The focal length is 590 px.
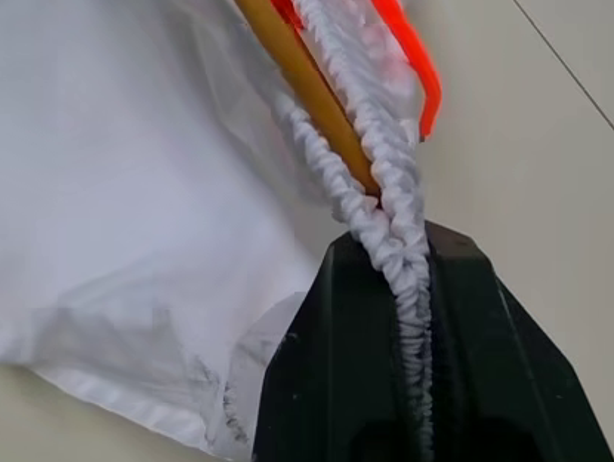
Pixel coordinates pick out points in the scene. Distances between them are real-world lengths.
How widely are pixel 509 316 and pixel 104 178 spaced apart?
158 millimetres

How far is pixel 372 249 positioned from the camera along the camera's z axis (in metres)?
0.070

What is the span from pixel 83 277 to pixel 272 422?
0.437ft

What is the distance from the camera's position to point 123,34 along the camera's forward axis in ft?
0.682

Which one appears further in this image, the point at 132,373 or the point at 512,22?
the point at 512,22

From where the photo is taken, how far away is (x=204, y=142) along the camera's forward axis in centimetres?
19.8

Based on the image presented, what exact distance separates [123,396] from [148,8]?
0.433ft

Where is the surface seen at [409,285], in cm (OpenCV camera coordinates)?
(1.2, 0.6, 6.8)

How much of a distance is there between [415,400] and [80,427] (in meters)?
0.156

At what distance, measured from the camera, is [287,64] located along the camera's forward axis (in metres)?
0.078

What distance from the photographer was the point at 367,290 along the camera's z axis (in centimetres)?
6.7

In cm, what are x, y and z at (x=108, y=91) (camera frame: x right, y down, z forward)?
(-6.9, -4.9, 20.3)

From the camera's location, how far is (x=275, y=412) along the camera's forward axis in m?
0.061

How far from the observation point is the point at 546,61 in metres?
0.298

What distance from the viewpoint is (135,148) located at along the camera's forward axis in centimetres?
19.7

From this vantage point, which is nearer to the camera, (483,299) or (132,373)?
(483,299)

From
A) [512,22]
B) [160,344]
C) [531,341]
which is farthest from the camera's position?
[512,22]

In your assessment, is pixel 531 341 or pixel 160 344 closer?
pixel 531 341

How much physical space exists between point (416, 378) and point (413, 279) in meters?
0.012

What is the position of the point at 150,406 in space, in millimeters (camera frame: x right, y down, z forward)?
(-47, 52, 180)

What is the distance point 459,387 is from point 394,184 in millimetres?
26

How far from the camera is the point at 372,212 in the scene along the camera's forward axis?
0.241 feet

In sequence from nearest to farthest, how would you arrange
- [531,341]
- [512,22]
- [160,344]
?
[531,341] → [160,344] → [512,22]
